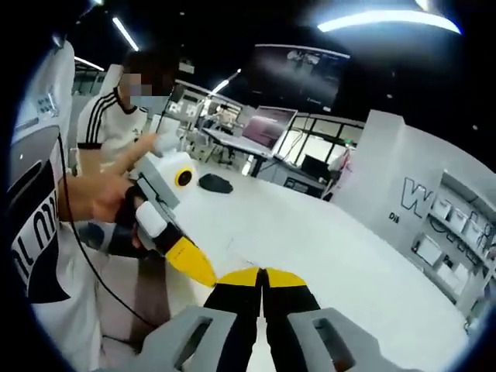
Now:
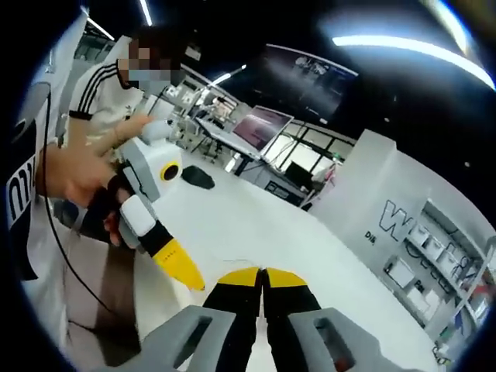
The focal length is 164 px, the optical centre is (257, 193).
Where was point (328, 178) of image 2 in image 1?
[344, 165]
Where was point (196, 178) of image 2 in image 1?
[214, 185]
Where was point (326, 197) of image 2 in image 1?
[345, 184]
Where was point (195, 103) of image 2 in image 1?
[200, 114]
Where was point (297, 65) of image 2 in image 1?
[289, 59]
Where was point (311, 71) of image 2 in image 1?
[305, 63]
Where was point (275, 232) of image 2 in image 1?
[298, 225]
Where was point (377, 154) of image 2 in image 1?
[387, 133]
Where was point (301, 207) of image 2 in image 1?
[322, 198]
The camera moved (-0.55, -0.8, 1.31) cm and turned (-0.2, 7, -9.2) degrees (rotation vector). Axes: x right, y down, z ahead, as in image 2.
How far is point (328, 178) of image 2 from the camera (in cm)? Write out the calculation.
In image 1: (344, 165)
Lens distortion: too large to triangulate
Depth by eye: about 259.1 cm
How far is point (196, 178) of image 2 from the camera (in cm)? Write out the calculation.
In image 1: (214, 185)
Lens distortion: small
Without the rotation = (214, 185) rotated by (0.2, -7, 9.2) degrees = (194, 175)
Shift in y = 175 - 178 = -3 px, too small to triangulate
Depth by eye: about 39.2 cm
